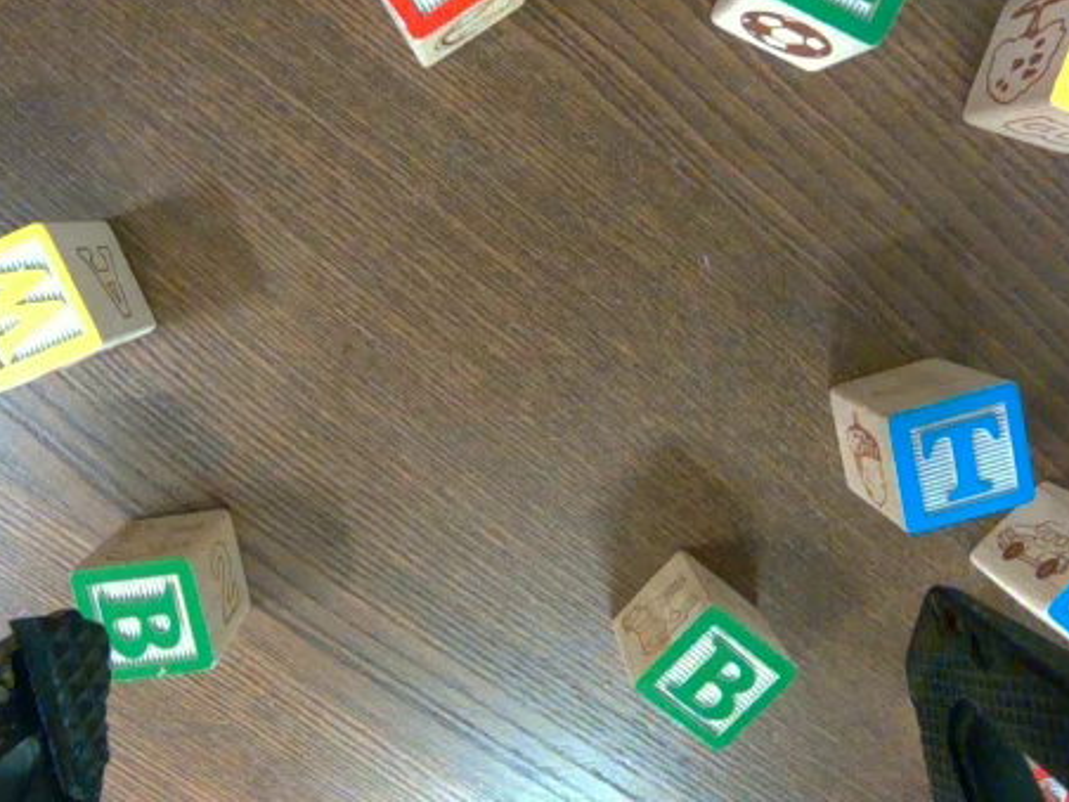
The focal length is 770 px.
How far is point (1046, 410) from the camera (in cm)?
20.5
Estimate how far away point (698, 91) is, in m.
0.189
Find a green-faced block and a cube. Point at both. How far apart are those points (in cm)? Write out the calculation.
Green-faced block: at (713, 670), depth ≈ 18.6 cm
Cube: at (41, 296), depth ≈ 16.8 cm
Gap across the image ≈ 17.7 cm
Depth gap = 18.6 - 16.8 = 1.8 cm
Total distance = √(gap across the image² + depth gap²) = √(17.7² + 1.8²) = 17.8 cm
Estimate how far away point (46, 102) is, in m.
0.189
